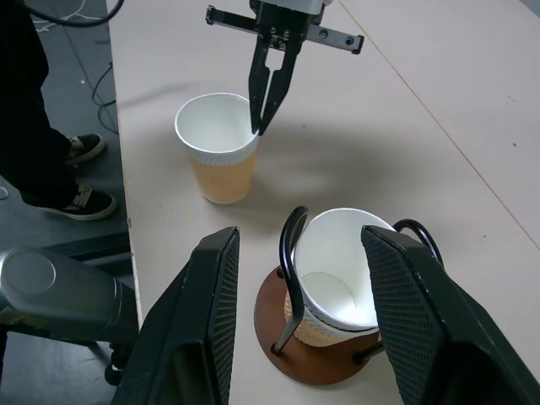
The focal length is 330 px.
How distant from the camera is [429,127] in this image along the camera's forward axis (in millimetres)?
437

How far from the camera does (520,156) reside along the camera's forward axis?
0.43 m

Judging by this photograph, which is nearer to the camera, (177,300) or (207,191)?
(177,300)

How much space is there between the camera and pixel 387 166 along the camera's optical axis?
1.283 feet

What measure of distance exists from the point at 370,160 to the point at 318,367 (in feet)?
0.78

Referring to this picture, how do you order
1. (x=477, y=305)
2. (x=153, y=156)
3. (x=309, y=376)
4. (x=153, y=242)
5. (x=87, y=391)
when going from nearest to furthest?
(x=477, y=305) → (x=309, y=376) → (x=153, y=242) → (x=153, y=156) → (x=87, y=391)

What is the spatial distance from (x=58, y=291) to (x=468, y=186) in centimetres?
50.7

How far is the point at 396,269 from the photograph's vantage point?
78 millimetres

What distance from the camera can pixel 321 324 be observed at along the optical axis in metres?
0.19

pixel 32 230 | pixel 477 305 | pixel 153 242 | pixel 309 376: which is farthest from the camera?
pixel 32 230

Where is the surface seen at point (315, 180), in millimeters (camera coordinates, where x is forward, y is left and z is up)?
(367, -54, 24)

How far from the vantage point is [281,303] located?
28.6 cm

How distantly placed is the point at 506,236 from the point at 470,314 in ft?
1.20

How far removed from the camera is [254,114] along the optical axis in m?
0.27

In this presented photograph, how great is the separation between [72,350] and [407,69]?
102.6 centimetres

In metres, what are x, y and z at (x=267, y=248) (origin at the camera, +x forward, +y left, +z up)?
(0.319, 0.000, -0.044)

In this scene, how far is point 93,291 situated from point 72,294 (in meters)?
0.03

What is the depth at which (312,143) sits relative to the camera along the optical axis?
39.6 centimetres

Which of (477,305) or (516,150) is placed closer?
(477,305)

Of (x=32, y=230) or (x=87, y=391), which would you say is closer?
(x=87, y=391)

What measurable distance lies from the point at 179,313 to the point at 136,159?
1.072 ft

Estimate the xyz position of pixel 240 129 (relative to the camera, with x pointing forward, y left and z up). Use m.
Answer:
(0.317, 0.026, 0.070)

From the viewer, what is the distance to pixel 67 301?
403mm
